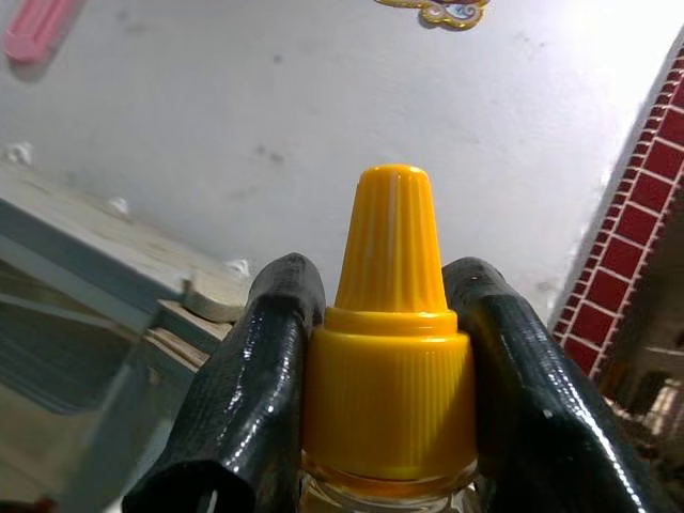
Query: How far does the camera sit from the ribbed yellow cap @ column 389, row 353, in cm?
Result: Somewhere near 6.4 cm.
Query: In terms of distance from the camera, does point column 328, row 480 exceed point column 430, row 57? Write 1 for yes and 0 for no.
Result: 0
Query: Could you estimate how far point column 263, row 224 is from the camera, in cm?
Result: Point column 263, row 224 sits about 80.7 cm away.
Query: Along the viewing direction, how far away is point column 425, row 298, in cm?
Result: Maybe 6.9 cm.
